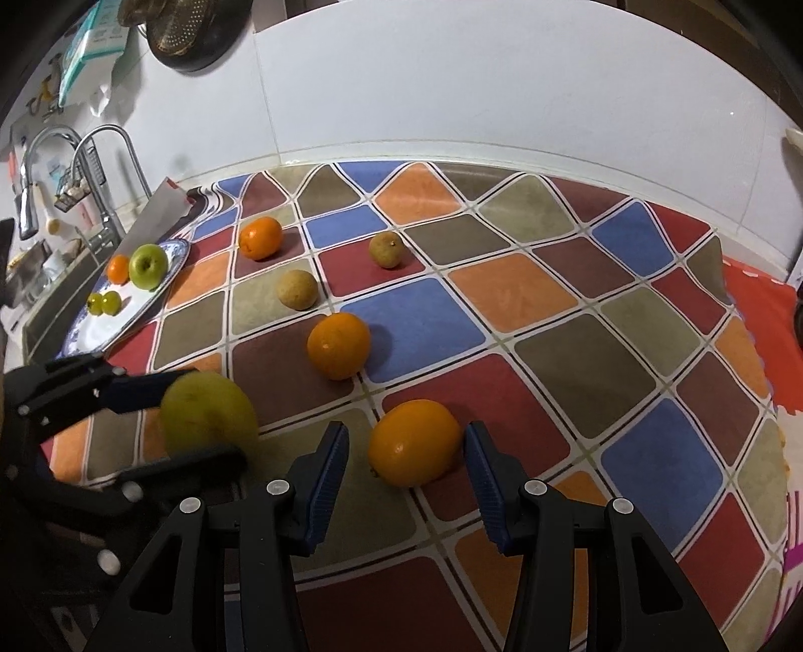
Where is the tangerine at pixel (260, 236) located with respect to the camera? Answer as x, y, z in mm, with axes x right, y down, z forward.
(-122, -91, 229)

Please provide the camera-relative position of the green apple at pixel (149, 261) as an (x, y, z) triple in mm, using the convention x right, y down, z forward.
(-263, -85, 228)

